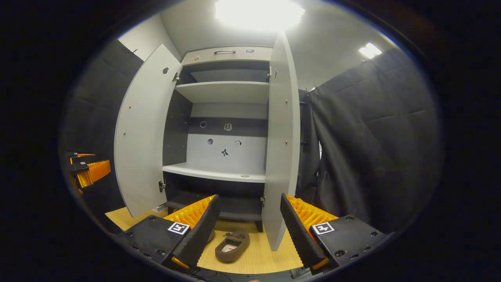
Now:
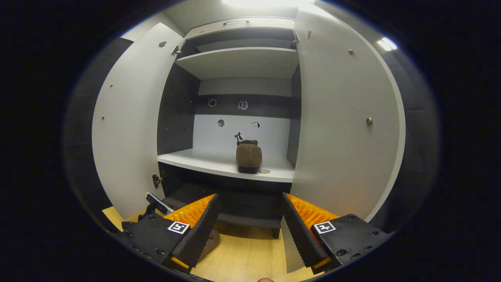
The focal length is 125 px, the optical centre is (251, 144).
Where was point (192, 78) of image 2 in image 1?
[185, 101]
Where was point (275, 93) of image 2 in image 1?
[253, 116]
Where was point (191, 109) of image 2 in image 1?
[185, 129]
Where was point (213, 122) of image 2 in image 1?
[203, 140]
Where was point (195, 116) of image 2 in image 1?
[188, 135]
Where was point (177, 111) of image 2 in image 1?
[176, 130]
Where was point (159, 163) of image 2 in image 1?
[163, 172]
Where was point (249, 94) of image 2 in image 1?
[233, 117]
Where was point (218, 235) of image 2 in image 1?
[213, 231]
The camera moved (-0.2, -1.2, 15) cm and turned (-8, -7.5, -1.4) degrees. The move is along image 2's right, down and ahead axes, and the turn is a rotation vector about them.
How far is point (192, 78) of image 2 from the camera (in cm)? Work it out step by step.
In image 1: (185, 101)
Lens distortion: too large to triangulate
Depth by eye: about 49.2 cm
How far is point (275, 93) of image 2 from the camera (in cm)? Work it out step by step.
In image 1: (253, 116)
Lens distortion: too large to triangulate
Depth by eye: about 54.2 cm
